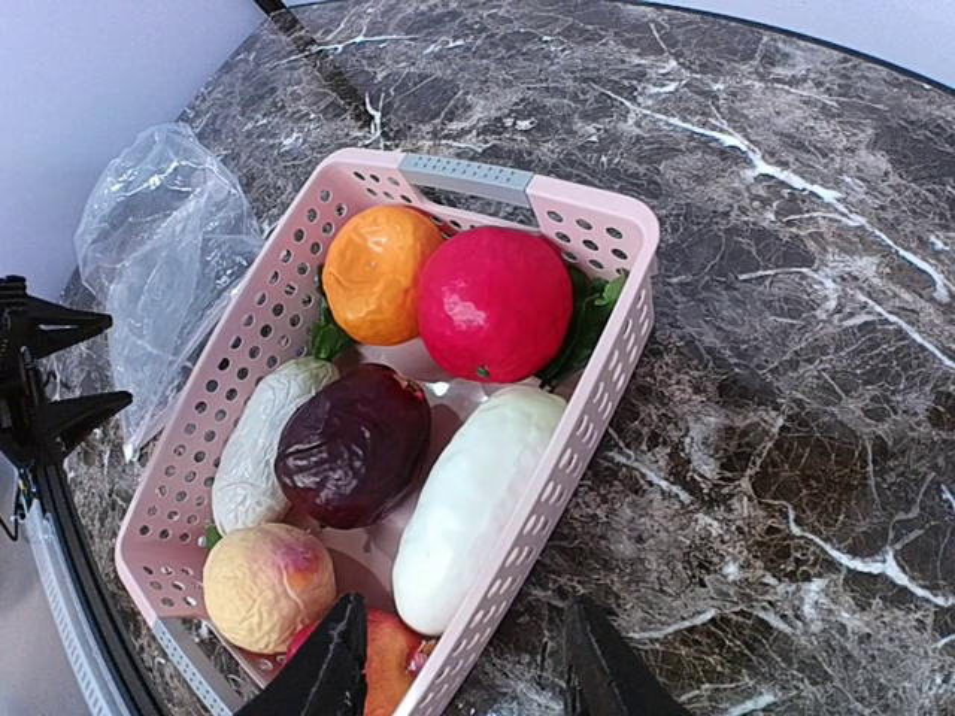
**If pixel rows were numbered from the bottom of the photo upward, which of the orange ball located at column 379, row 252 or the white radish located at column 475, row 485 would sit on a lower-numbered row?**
the white radish

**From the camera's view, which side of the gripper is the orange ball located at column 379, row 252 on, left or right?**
left

